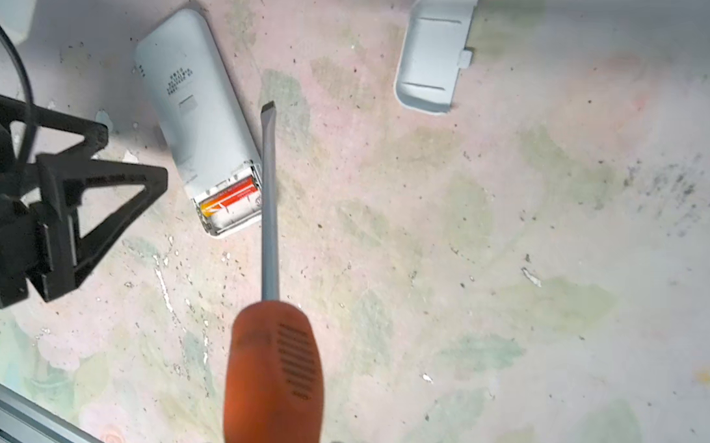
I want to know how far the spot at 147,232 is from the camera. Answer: 30.2 centimetres.
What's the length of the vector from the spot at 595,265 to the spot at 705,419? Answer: 8.2 centimetres or so.
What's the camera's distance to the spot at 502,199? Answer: 25.2 centimetres.
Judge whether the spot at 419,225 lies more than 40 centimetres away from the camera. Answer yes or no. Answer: No
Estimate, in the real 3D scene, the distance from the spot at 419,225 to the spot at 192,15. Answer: About 18.7 centimetres.
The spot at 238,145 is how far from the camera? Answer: I'd say 26.2 centimetres.
